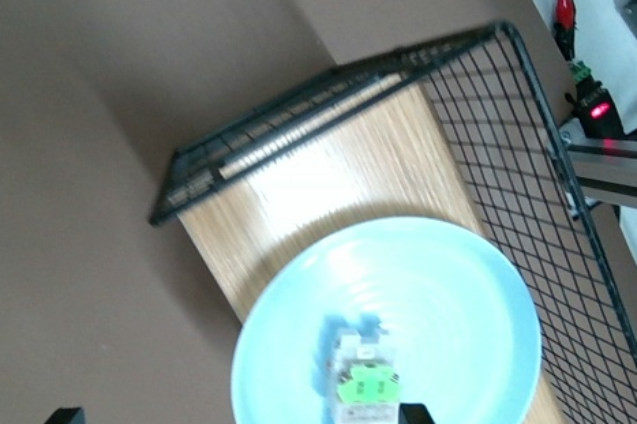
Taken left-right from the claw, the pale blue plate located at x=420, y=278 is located 0.094 metres to the right.
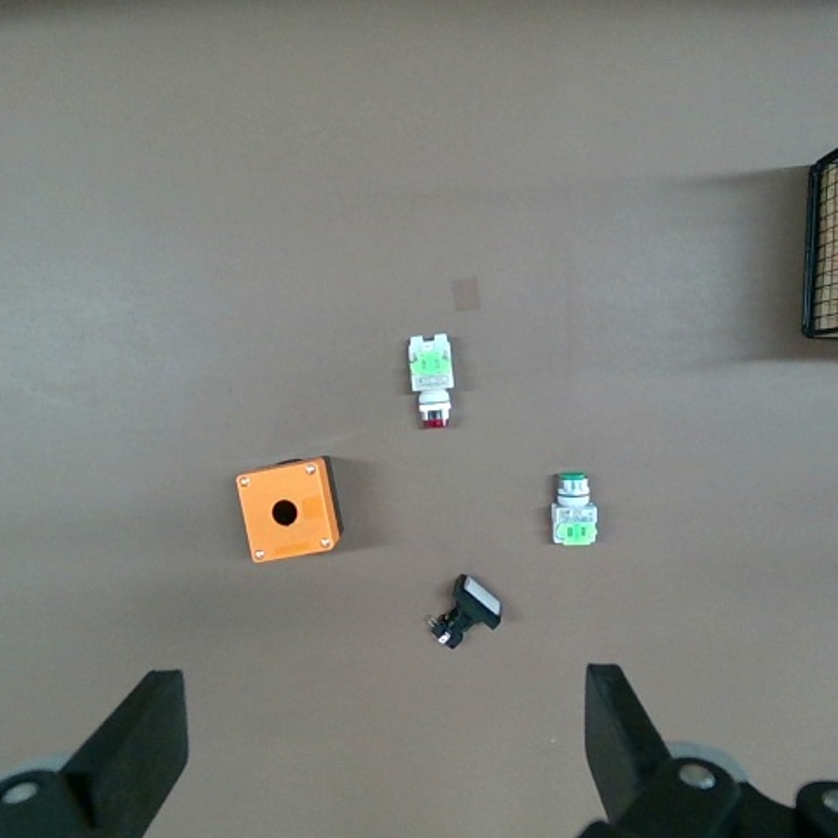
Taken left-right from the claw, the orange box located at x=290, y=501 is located 0.113 metres to the left.
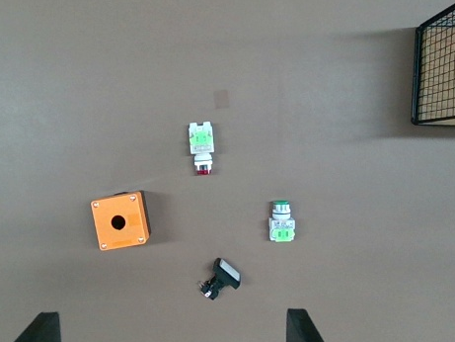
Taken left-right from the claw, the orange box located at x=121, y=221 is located 0.110 metres to the left.
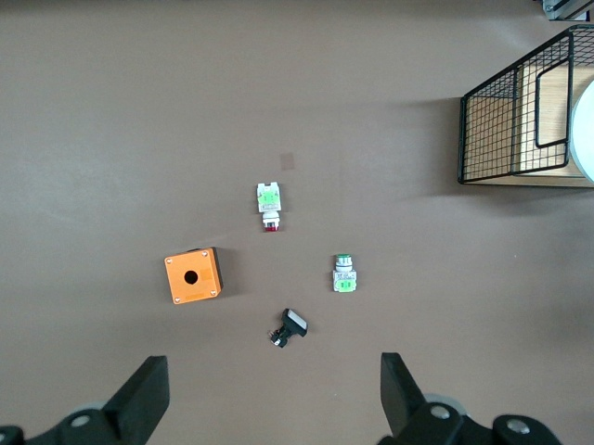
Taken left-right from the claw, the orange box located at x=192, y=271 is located 0.163 metres to the left.
